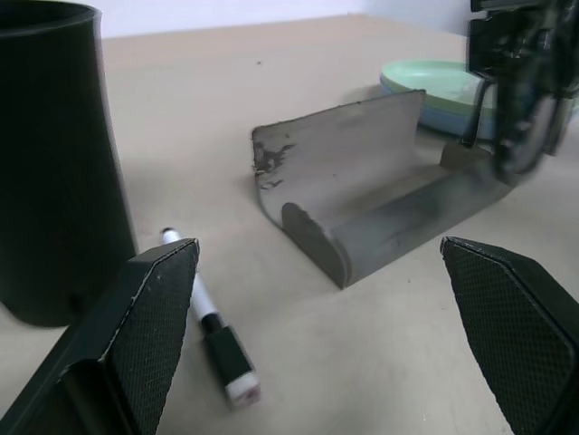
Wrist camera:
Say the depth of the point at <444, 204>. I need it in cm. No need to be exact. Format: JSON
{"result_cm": 21}
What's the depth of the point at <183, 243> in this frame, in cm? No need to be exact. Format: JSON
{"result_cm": 10}
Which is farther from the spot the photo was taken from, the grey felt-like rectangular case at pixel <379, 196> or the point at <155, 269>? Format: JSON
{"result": "grey felt-like rectangular case at pixel <379, 196>"}
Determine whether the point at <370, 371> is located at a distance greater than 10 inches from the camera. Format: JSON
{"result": false}
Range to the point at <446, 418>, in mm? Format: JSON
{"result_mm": 137}
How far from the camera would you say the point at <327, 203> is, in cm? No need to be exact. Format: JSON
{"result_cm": 23}
